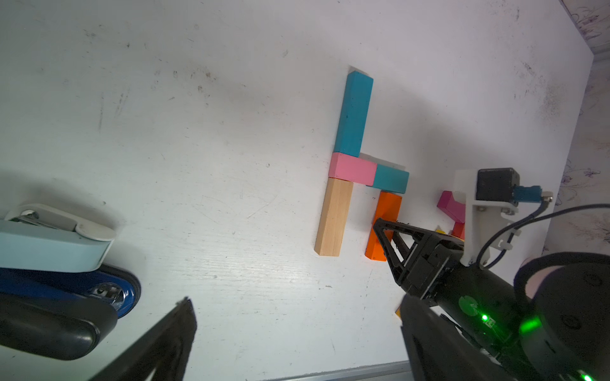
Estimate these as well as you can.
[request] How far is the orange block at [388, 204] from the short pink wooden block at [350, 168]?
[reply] 8.4 cm
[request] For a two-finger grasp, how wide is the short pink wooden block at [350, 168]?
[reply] 2.8 cm
